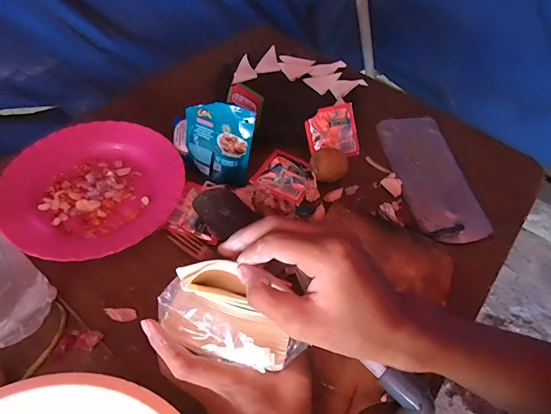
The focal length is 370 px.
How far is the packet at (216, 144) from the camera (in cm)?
47.1
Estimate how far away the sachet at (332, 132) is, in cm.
54.6
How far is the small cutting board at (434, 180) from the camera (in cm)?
53.5
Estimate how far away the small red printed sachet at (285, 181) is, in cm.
52.1
